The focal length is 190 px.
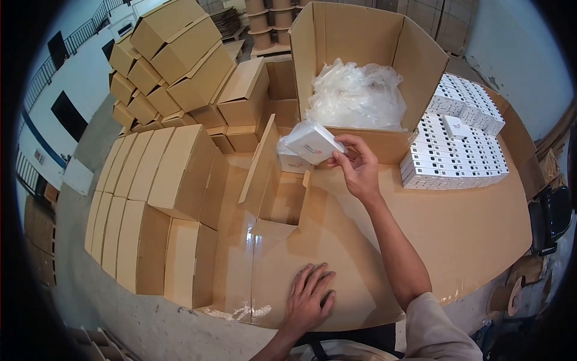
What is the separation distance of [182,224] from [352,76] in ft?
2.03

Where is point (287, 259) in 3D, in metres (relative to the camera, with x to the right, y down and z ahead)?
(-0.032, 0.218, 0.406)

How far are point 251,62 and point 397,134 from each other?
0.48 metres

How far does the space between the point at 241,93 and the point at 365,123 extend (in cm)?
30.9

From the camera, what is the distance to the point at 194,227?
356mm

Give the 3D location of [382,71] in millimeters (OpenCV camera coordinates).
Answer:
(244, -288, 459)

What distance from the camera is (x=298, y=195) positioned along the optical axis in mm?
483

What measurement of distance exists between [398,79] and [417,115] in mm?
167

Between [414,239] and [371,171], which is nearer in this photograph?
[371,171]

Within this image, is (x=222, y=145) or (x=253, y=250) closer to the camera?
(x=253, y=250)

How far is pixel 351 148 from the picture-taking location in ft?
1.23

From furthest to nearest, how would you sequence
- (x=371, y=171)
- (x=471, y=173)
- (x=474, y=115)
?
(x=474, y=115), (x=471, y=173), (x=371, y=171)

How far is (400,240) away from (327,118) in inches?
13.41

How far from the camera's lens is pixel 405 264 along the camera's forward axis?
275 mm

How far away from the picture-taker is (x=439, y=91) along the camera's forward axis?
449mm

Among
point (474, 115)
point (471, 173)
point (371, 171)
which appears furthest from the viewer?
point (474, 115)

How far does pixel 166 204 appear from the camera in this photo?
0.931 ft

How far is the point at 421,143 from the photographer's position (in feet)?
1.48

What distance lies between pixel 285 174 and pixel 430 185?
0.43 meters

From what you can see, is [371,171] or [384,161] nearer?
[371,171]

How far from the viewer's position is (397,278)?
27.7 centimetres

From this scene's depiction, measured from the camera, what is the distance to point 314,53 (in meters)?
0.52

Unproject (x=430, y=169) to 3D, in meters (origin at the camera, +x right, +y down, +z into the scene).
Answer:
(0.350, 0.004, 0.408)
